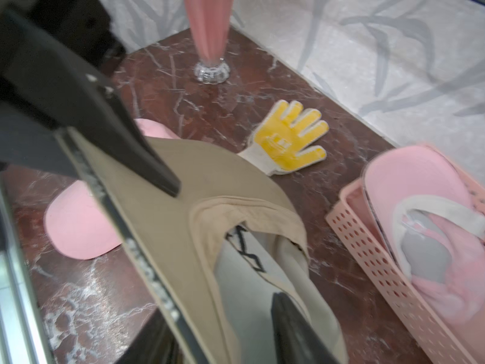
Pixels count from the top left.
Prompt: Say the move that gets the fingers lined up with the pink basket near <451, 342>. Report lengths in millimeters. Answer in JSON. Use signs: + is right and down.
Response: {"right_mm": 268, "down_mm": 178}

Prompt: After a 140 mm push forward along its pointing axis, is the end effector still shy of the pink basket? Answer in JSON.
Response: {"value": false}

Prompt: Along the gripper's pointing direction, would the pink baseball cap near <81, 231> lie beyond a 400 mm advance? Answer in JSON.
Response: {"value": false}

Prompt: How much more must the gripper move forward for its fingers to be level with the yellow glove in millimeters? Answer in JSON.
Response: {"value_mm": 396}

